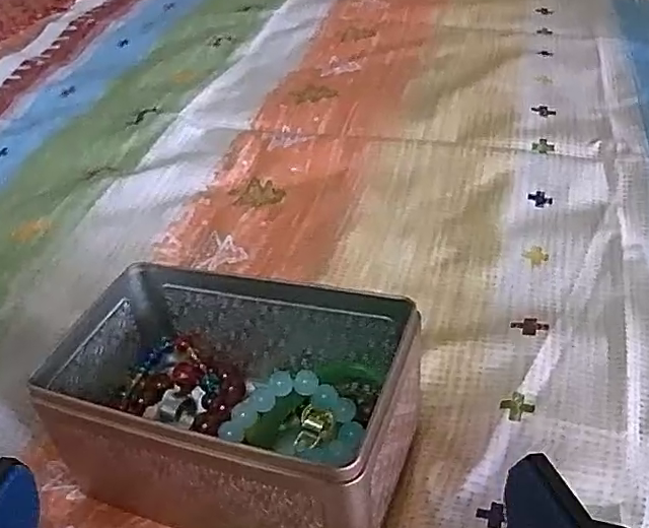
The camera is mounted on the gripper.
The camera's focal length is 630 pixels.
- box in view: yes
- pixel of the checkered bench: checkered bench not visible
